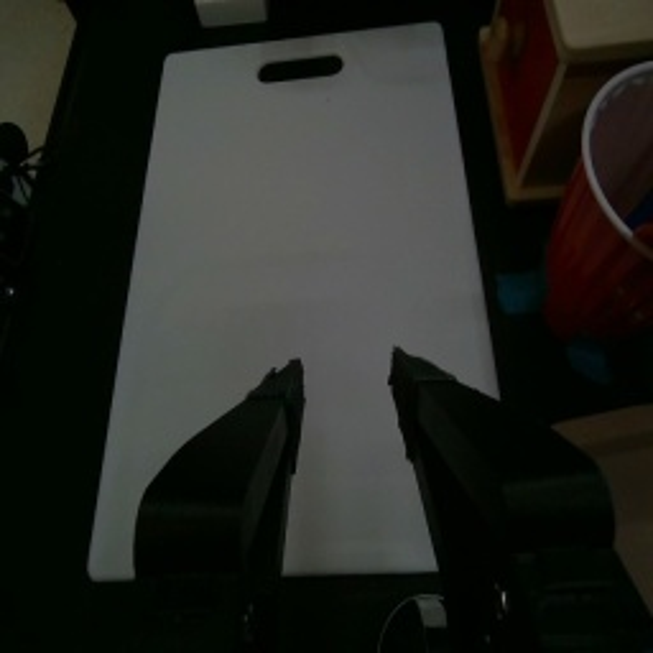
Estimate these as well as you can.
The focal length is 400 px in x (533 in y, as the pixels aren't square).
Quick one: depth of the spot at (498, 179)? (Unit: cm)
31.3 centimeters
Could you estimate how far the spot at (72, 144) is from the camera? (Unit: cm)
38.8 centimeters
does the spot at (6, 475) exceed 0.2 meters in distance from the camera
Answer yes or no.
yes
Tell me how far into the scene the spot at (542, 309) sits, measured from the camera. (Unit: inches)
10.6 inches
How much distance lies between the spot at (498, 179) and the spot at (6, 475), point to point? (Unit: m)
0.405 meters
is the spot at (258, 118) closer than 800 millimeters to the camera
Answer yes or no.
yes
